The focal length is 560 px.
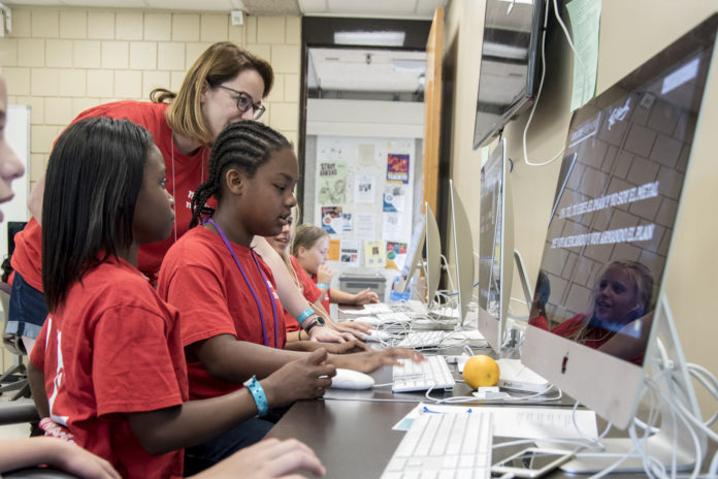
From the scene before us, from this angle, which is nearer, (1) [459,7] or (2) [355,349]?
(2) [355,349]

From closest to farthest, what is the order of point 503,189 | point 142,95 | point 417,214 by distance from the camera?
point 503,189
point 142,95
point 417,214

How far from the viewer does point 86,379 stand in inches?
32.8

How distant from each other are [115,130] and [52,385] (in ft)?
1.42

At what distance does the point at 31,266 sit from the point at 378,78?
16.4 feet

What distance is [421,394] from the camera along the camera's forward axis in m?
1.04

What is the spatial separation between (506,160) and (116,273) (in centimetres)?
74

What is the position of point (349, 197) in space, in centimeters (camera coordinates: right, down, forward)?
(-11, -46, 611)

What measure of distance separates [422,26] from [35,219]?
3.47m

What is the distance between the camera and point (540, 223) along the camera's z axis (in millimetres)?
1667

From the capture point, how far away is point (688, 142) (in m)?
0.53

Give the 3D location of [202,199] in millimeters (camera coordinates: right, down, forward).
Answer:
(-384, -98, 1363)

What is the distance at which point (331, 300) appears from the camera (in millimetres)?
3117

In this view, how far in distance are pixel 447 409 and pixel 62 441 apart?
563mm

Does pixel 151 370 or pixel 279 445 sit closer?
pixel 279 445

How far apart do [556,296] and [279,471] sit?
1.51 feet

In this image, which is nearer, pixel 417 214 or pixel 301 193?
pixel 301 193

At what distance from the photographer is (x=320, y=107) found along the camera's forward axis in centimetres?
613

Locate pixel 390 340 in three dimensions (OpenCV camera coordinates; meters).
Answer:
(0.10, 0.31, 1.69)

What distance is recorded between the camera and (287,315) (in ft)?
7.58

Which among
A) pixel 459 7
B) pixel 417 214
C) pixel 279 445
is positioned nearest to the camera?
pixel 279 445

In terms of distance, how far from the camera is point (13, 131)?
4.04m

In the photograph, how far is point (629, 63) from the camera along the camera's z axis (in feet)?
3.70
